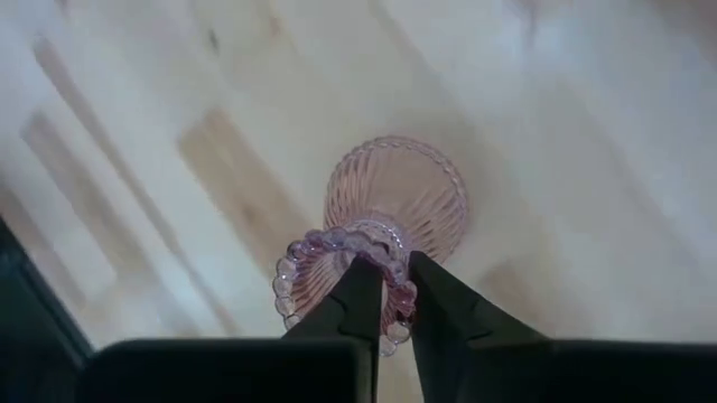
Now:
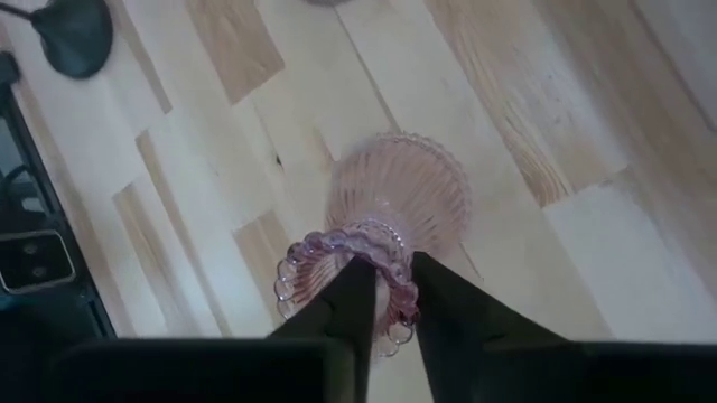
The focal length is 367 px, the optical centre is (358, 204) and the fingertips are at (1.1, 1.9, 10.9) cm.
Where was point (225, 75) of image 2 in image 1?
out of view
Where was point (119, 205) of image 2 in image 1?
[34, 145]
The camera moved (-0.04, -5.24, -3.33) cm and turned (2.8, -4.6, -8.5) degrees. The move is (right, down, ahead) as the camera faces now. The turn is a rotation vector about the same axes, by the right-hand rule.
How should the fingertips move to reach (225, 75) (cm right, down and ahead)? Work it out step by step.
Match in image 1: out of view, so can't triangulate
Estimated depth ≈ 23.8 cm
Right of the camera = (x - centre x) * depth / focal length = (225 - 358) * 23.8 / 367 = -8.6 cm
Down from the camera = (y - centre y) * depth / focal length = (75 - 204) * 23.8 / 367 = -8.4 cm
From the fingertips = (right, down, depth) - fingertips = (-8.6, -8.4, 23.8) - (1.1, 1.9, 10.9) = (-9.7, -10.3, 12.9) cm
If I closed now, would that point be between the fingertips? no
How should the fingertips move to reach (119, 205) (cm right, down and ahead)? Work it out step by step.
Match in image 1: (34, 145)
Lens distortion: small
Without the rotation = (34, 145) rotated by (-2.8, 4.6, 8.5) degrees = (95, 125)
Parallax in y = 125 - 205 = -80 px
Pixels from centre = 125 - 204 = -79 px
Depth = (focal length * move down - pixels from centre * move ahead) / parallax = (367 * (-5.24) - (-79) * (-3.33)) / (-80) = (-1923.08 - 263.07) / (-80) = -2186.15 / (-80) = 27.3 cm
Right of the camera ≈ -18.0 cm
Down from the camera ≈ 0.1 cm
From the fingertips = (right, down, depth) - fingertips = (-18.0, 0.1, 27.3) - (1.1, 1.9, 10.9) = (-19.1, -1.8, 16.4) cm
If I closed now, would that point be between the fingertips? no
